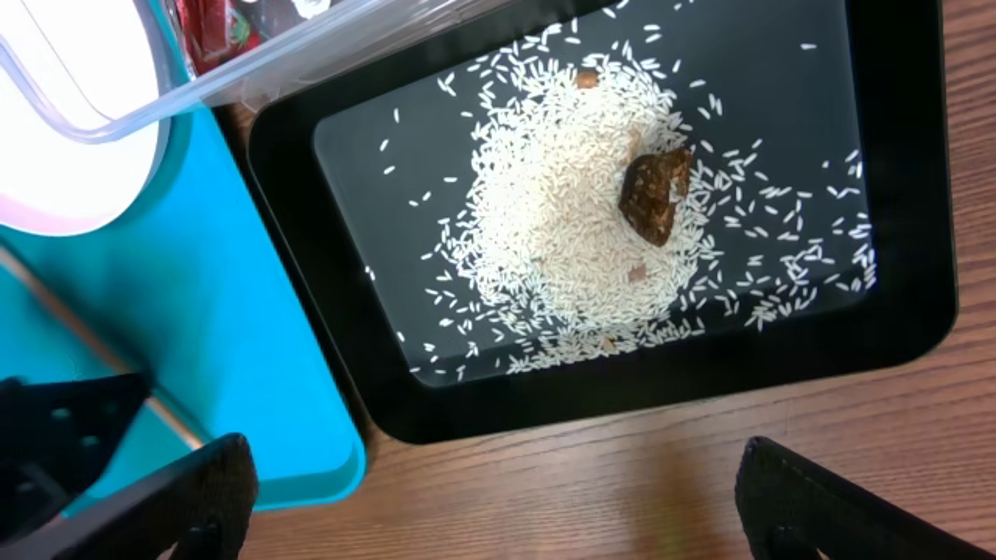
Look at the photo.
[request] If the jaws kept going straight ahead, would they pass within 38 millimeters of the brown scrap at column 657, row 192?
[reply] No
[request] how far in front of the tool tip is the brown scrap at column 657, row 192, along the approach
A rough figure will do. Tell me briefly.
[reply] The brown scrap at column 657, row 192: 142 millimeters.
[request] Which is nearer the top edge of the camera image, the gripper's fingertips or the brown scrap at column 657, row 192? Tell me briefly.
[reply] The brown scrap at column 657, row 192 is nearer the top of the camera image than the gripper's fingertips.
